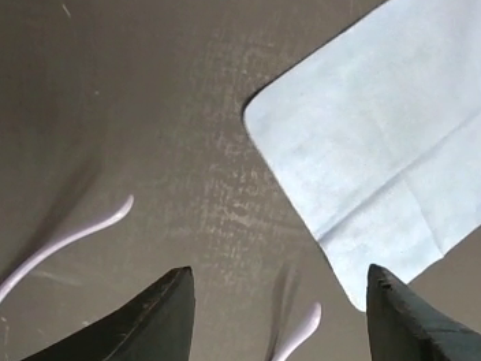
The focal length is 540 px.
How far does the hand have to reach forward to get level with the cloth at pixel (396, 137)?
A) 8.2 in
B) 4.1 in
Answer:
B)
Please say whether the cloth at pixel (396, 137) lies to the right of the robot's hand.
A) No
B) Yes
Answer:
B)
